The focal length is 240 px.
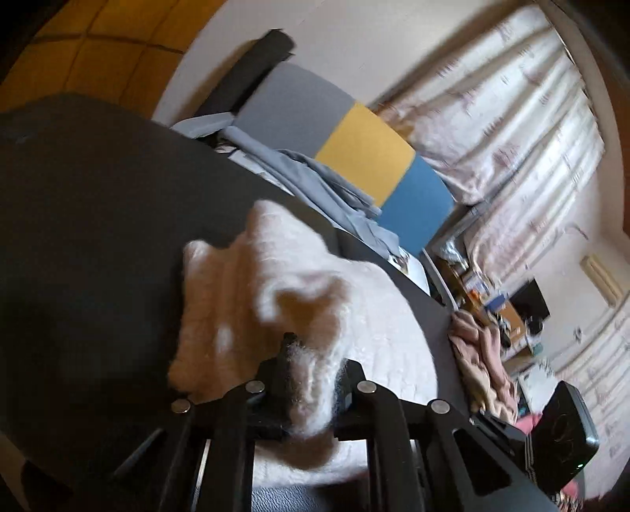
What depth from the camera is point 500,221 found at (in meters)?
1.329

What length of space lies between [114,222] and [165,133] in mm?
292

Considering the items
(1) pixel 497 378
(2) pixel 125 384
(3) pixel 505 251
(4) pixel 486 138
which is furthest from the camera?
(3) pixel 505 251

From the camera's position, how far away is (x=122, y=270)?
0.149 metres

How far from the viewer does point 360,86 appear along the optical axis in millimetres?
982

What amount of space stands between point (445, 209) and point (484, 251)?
662 mm

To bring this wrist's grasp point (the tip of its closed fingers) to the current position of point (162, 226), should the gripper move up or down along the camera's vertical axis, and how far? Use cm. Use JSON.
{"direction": "up", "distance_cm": 8.3}

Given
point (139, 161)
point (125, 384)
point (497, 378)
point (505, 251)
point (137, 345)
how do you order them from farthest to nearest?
point (505, 251) > point (497, 378) > point (139, 161) > point (137, 345) > point (125, 384)

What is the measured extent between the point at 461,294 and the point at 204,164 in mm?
1646

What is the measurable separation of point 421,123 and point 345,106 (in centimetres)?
45.2

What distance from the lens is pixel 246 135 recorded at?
75.2 cm

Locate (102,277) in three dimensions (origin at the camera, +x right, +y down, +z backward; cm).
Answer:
(-15.6, 0.2, -13.4)

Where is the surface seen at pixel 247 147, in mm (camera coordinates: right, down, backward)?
(-218, -444, -744)

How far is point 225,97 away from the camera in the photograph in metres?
0.818

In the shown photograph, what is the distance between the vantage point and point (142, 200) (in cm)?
20.9

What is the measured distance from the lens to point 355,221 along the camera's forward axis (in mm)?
885

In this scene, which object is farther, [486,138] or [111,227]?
[486,138]

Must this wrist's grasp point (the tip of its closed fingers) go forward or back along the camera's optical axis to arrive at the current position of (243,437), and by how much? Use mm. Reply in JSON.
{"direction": "back", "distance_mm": 79}

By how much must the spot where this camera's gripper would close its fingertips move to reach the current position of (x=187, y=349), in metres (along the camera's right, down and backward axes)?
(-0.081, 0.015, -0.011)

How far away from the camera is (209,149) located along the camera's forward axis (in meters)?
0.399

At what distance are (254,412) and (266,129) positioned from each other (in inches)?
41.15

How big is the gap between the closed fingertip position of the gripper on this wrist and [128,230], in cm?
18.8

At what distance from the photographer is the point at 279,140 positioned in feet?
2.949

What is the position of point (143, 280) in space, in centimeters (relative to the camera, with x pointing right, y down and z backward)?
(-13.0, 0.4, -15.8)

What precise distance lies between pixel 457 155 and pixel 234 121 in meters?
1.194

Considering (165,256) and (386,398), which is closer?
(386,398)

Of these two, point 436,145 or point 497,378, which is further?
point 436,145
